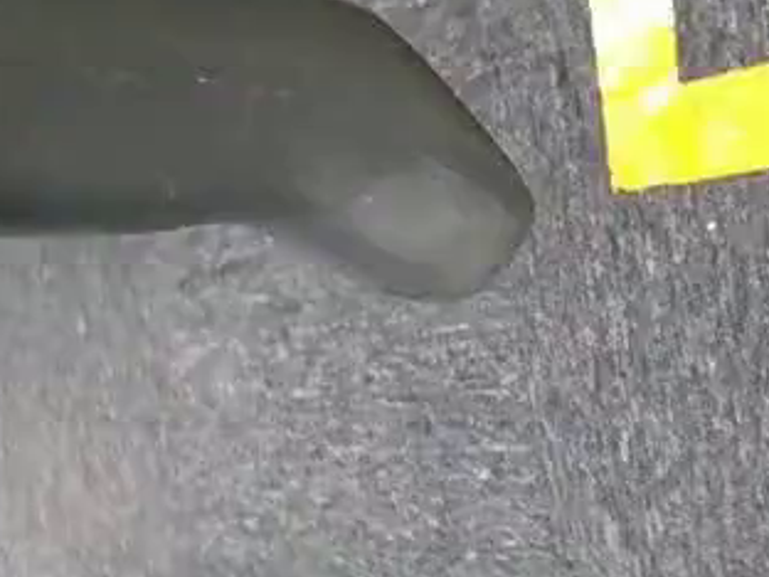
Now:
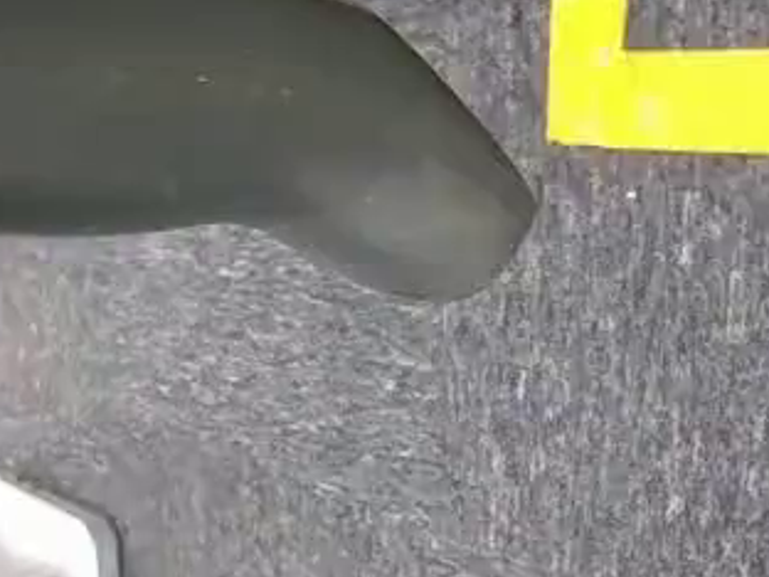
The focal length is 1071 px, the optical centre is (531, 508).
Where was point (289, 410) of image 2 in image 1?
[382, 521]
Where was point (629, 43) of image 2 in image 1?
[685, 74]
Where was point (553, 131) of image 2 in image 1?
[618, 180]
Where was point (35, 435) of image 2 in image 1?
out of view
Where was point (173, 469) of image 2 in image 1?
out of view
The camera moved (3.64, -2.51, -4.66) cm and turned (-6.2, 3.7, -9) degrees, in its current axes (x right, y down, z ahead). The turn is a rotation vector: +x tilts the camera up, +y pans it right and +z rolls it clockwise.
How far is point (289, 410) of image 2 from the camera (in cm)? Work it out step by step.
Match in image 1: (382, 521)
Lens distortion: small
Without the rotation = (382, 521) rotated by (6.2, -3.7, 9) degrees = (319, 375)
Parallax in y = 375 - 410 = -35 px
Pixels from centre = 375 - 508 = -133 px
Depth = (focal length × move down - pixels from centre × move ahead) / parallax = (1071 × (-2.51) - (-133) × (-4.66)) / (-35) = (-2688.21 - 619.78) / (-35) = -3307.99 / (-35) = 94.5 cm
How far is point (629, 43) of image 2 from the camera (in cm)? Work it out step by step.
Match in image 1: (685, 74)
Lens distortion: small
Without the rotation = (685, 74) rotated by (6.2, -3.7, 9) degrees = (699, -36)
Parallax in y = -36 - 43 = -79 px
Pixels from centre = -36 - 508 = -544 px
Depth = (focal length × move down - pixels from centre × move ahead) / parallax = (1071 × (-2.51) - (-544) × (-4.66)) / (-79) = (-2688.21 - 2535.04) / (-79) = -5223.25 / (-79) = 66.1 cm
